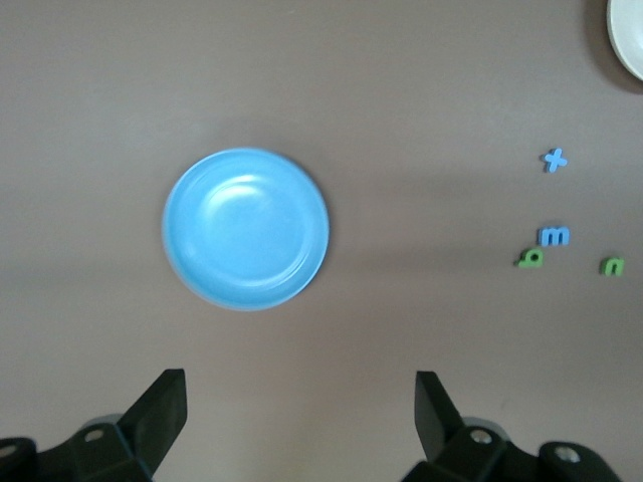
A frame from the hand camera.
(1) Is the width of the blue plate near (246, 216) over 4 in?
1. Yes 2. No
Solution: 1. Yes
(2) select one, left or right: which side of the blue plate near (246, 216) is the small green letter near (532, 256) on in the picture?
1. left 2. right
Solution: 2. right
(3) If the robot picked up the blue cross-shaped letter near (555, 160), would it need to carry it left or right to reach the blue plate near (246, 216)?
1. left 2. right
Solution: 1. left
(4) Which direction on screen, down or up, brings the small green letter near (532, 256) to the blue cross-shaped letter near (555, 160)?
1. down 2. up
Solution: 2. up
